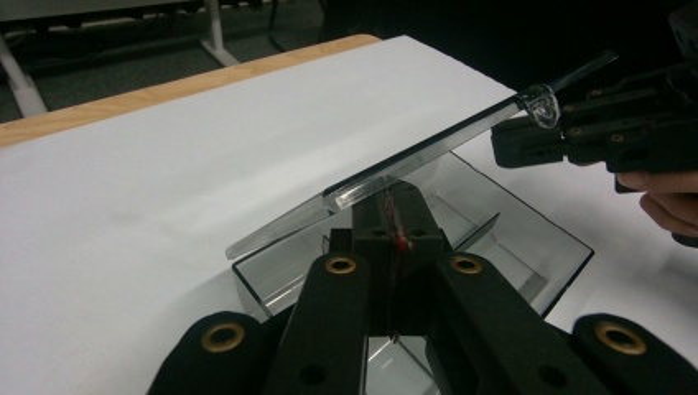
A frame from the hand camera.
Tell me the distance from the viewpoint to the point at (316,157). (Unit: m)
0.319
Where along the depth axis is the point at (157,364), counting from the camera, in m?
0.186
The point at (157,364) is how far from the point at (316,157), in m?
0.196
Tell me how far into the scene the point at (517,231) sits, measured from the camera. (Unit: m)
0.258
How much distance separates the camera from the point at (175,295), in m?
0.213
Tell me how far into the scene the point at (247,198) sits, measured from the camera. (Unit: m)
0.274
Depth comparison between the point at (176,181) and the point at (267,48): which is farther?
point at (267,48)
